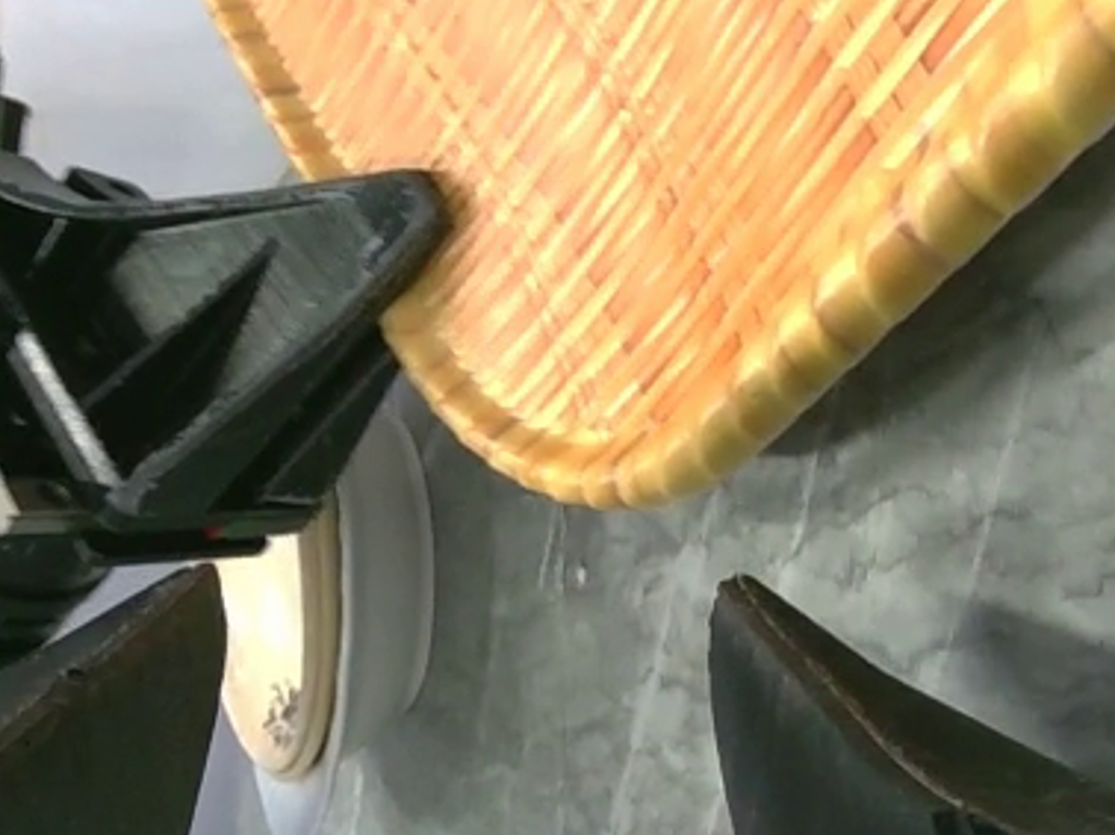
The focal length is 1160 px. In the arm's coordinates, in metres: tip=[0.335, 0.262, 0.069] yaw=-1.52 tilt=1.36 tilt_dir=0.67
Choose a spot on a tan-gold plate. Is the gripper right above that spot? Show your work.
Tan-gold plate: pixel (735, 33)
Going straight down, the gripper lands at: (837, 591)
Error right in the image ~ 0.015 m, ignoring height (the point only appears left of the landing spot because of the viewpoint)
Error up in the image ~ 0.073 m
Image right, in the arm's axes = (cos(yaw), sin(yaw)) = (cos(-1.52), sin(-1.52)) = (0.051, -0.999)
Image up, in the arm's axes = (-sin(yaw), cos(yaw)) = (0.999, 0.051)
Move = error right * image right + error up * image up = 0.015 * (0.051, -0.999) + 0.073 * (0.999, 0.051) = (0.074, -0.011) m
Goal = tip + move = (0.335, 0.262) + (0.074, -0.011) = (0.409, 0.251) m
Distance to move = sqrt(0.074**2 + (-0.011)**2) = 0.075 m
Lined up (within 0.02 m)? 0.075 >= 0.02, so no
